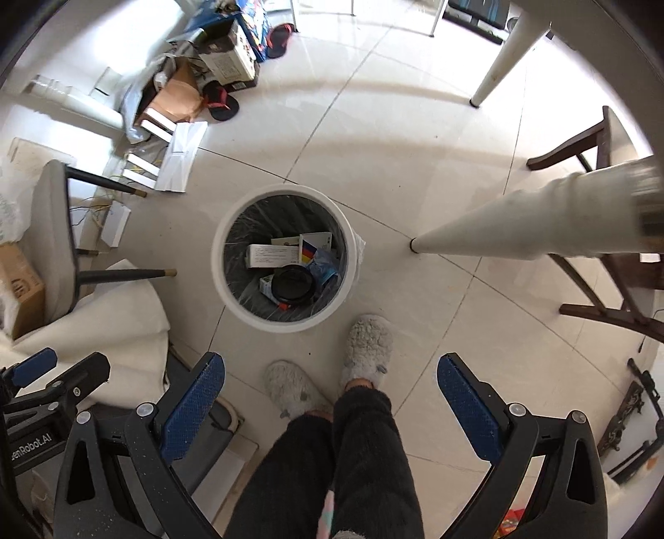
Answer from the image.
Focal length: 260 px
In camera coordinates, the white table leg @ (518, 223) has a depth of 0.197 m.
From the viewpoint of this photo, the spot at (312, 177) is 0.663 m away.
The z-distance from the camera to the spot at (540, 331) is 0.636 m.
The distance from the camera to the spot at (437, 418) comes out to 0.669 m.
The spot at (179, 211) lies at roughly 0.693 m from the camera.
